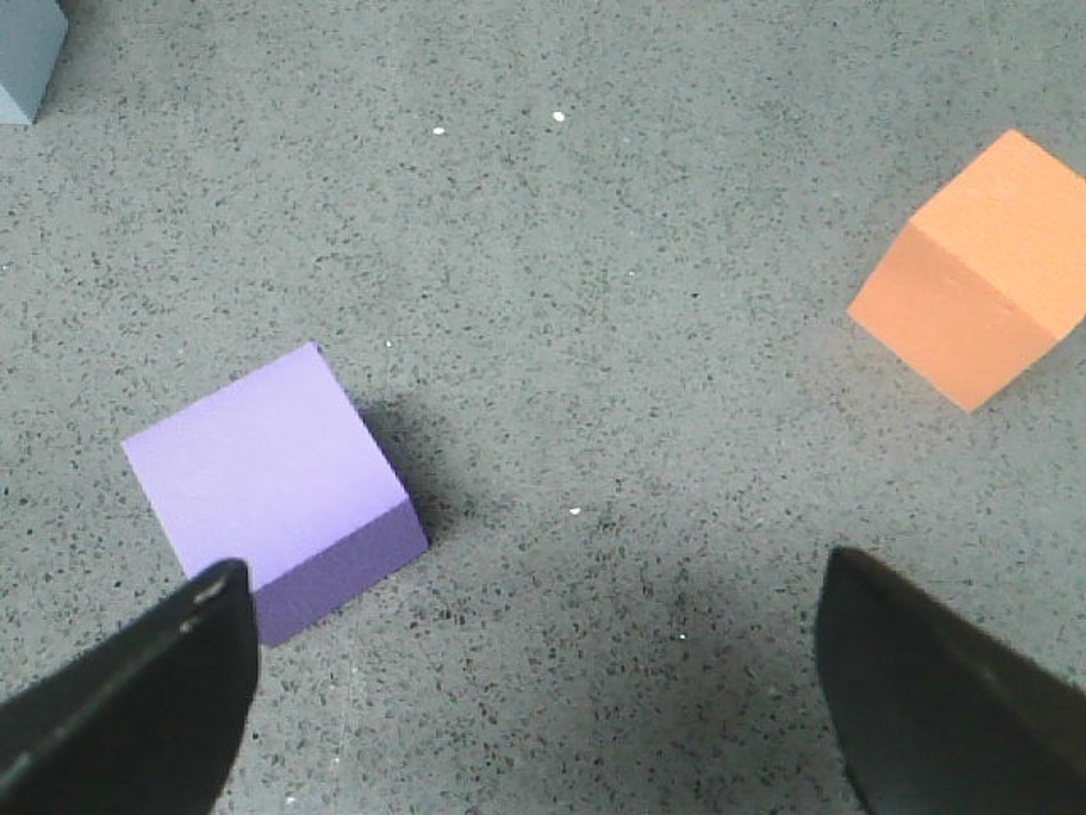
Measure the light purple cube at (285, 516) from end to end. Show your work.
Physical size: about 7.9 cm
Edges: (214, 394), (338, 605)
Size in the image = sqrt((338 - 214)^2 + (605 - 394)^2) = 245 px
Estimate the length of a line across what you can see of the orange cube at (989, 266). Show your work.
Physical size: about 5.9 cm
Edges: (921, 209), (1068, 332)
Size in the image = sqrt((1068 - 921)^2 + (332 - 209)^2) = 192 px
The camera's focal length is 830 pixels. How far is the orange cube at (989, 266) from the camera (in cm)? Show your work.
Depth = focal length * physical size / size in the image = 830 * 5.9 / 192 = 25.5 cm
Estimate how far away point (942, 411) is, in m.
0.316
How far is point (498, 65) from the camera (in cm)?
38.3
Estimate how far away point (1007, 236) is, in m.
0.276
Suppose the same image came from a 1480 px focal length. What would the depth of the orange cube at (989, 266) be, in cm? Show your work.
Depth = focal length * physical size / size in the image = 1480 * 5.9 / 192 = 45.5 cm
